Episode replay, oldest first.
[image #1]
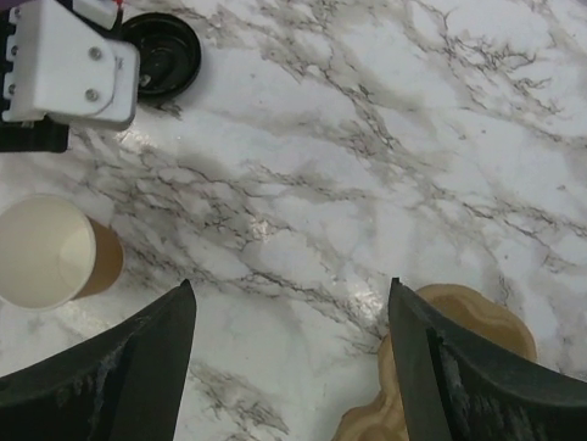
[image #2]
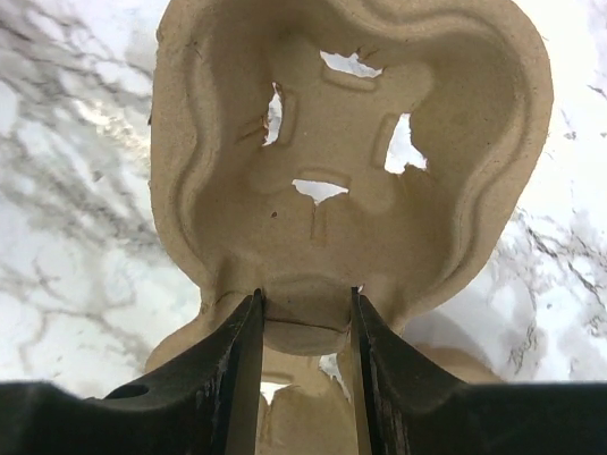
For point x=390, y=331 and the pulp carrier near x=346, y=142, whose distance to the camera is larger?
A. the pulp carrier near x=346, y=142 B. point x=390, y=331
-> A. the pulp carrier near x=346, y=142
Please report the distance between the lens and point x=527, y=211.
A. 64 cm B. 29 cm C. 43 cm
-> B. 29 cm
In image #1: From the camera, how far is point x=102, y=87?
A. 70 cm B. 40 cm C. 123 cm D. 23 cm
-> D. 23 cm
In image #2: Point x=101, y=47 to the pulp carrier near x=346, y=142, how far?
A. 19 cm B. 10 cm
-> A. 19 cm
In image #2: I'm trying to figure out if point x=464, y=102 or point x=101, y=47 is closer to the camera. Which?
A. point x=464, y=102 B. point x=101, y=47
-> A. point x=464, y=102
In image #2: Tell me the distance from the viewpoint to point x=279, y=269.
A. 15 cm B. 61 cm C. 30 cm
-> A. 15 cm
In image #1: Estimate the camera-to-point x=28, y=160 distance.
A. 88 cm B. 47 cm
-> B. 47 cm
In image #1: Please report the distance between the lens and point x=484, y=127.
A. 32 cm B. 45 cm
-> B. 45 cm
